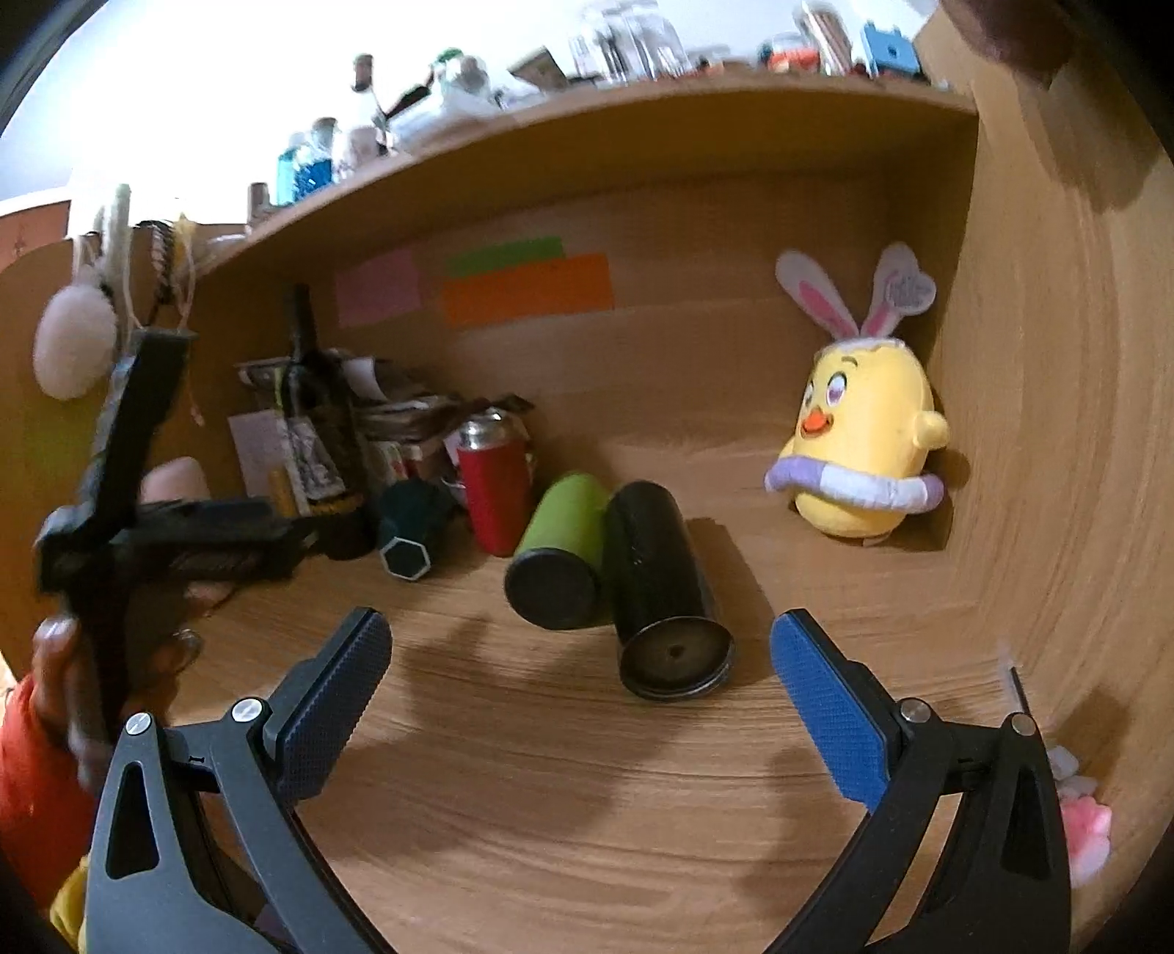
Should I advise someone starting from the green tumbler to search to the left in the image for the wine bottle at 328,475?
yes
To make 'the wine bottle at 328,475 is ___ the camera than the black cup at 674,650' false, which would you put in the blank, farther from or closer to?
closer to
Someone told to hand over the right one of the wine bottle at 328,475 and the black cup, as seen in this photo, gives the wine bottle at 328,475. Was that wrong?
yes
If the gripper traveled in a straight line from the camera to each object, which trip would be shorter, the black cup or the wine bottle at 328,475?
the black cup
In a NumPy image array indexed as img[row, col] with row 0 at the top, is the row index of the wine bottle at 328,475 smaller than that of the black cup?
yes
